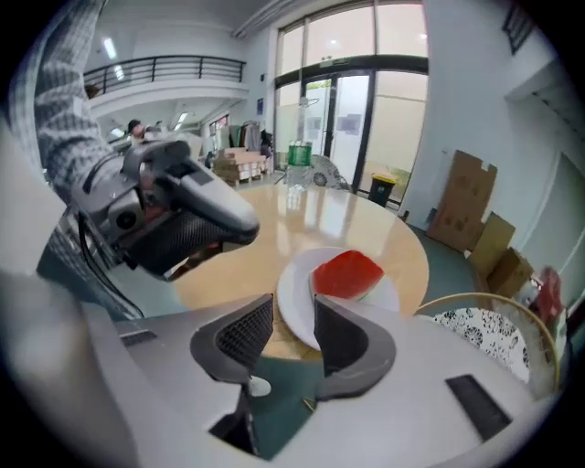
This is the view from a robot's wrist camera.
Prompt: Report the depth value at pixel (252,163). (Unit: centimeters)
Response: Around 291.5 cm.

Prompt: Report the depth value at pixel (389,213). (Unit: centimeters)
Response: Around 37.0 cm.

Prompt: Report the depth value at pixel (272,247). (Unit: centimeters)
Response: Around 22.4 cm.

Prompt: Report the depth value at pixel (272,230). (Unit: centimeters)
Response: Around 26.4 cm.

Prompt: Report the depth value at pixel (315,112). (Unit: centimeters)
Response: Around 243.2 cm.

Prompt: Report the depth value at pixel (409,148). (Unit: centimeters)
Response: Around 165.3 cm.

